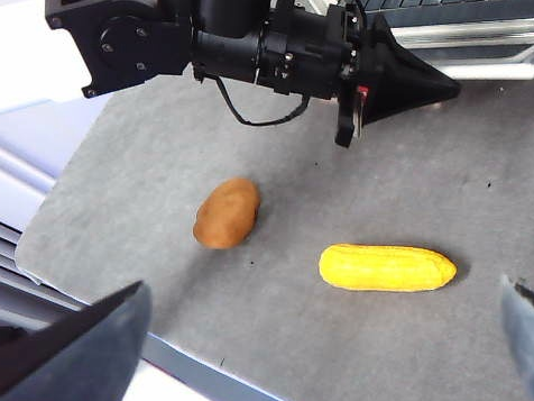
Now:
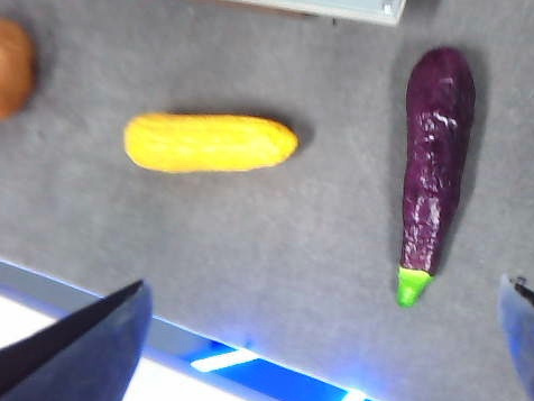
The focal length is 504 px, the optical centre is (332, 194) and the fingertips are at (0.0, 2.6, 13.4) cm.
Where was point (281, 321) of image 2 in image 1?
out of view
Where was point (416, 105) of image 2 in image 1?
out of view
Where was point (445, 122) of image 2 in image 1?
out of view
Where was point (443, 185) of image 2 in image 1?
out of view
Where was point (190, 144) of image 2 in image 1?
[370, 265]
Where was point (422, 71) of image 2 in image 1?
out of view
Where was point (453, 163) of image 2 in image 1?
out of view
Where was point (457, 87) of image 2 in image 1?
out of view
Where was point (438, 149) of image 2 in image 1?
out of view
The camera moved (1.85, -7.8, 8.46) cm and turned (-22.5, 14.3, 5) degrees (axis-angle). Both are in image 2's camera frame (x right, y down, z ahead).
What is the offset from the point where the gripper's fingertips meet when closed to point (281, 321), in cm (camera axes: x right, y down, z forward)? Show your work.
Same point in image 1: out of view, so can't triangulate
Depth by eye ≈ 37.0 cm
Right of the camera = (x - centre x) * depth / focal length = (281 - 332) * 37.0 / 504 = -3.7 cm
Down from the camera = (y - centre y) * depth / focal length = (321 - 194) * 37.0 / 504 = 9.3 cm
Offset = (right, down, depth) - fingertips = (-3.7, 9.3, 37.0) - (0.0, 2.6, 13.4) = (-3.7, 6.7, 23.6) cm
Between the fingers? no
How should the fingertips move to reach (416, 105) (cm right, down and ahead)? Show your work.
Same point in image 1: out of view, so can't triangulate
Depth by eye ≈ 31.7 cm
Right of the camera = (x - centre x) * depth / focal length = (416 - 332) * 31.7 / 504 = 5.3 cm
Down from the camera = (y - centre y) * depth / focal length = (105 - 194) * 31.7 / 504 = -5.6 cm
Offset = (right, down, depth) - fingertips = (5.3, -5.6, 31.7) - (0.0, 2.6, 13.4) = (5.3, -8.2, 18.3) cm
Between the fingers? no
